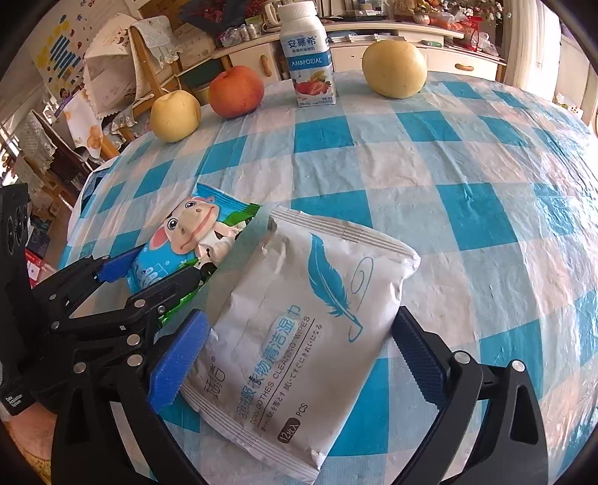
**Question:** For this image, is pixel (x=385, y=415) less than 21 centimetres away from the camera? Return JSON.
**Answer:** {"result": true}

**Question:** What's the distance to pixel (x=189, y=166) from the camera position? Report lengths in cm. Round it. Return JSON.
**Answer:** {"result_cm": 24}

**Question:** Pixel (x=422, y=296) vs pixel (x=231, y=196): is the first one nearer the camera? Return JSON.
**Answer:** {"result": true}

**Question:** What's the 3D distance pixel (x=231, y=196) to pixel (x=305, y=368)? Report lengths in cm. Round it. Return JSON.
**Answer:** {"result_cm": 15}

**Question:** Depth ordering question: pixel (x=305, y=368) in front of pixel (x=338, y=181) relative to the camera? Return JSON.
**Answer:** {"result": true}

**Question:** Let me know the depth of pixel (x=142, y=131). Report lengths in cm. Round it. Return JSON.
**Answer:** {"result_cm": 123}

